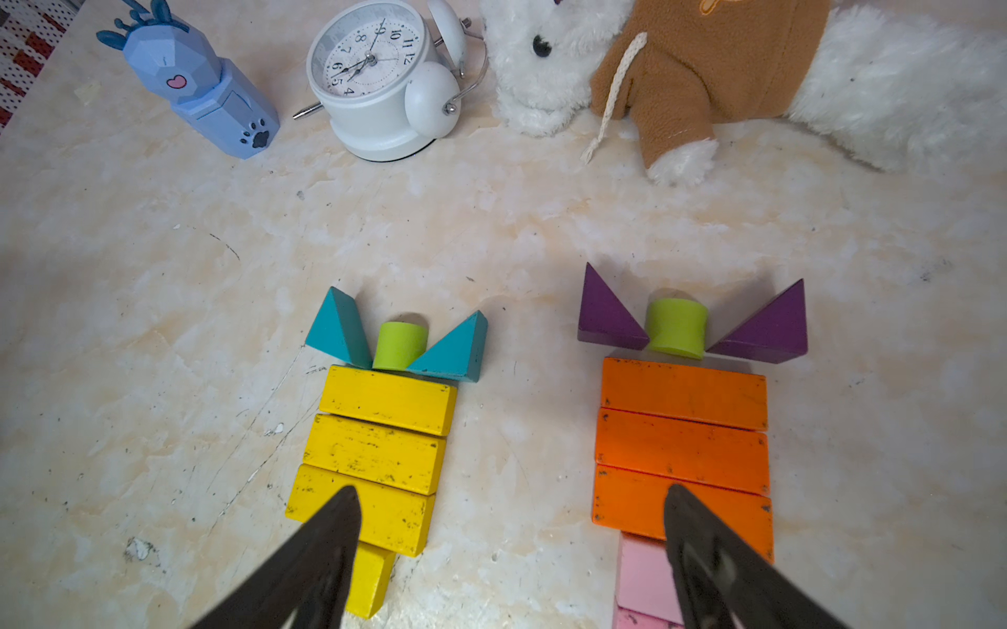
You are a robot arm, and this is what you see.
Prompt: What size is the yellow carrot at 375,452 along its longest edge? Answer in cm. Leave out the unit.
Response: 9.2

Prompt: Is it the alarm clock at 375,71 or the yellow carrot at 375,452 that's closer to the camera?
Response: yellow carrot

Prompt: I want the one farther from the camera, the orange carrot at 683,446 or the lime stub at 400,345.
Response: lime stub

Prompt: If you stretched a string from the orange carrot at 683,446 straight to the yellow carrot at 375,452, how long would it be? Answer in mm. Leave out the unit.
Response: 184

